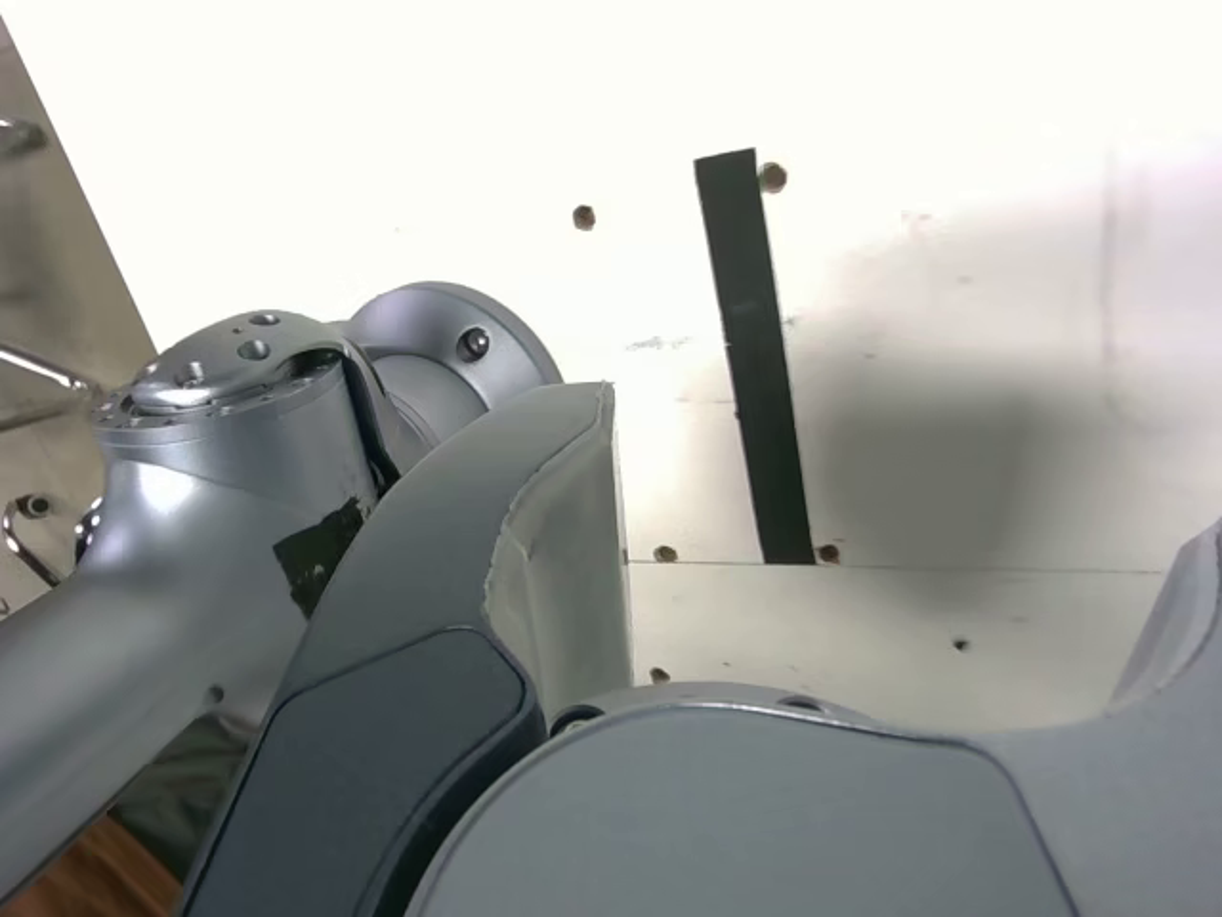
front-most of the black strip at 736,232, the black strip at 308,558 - the black strip at 308,558
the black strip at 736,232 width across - 0.019 m
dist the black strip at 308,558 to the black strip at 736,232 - 0.162 m
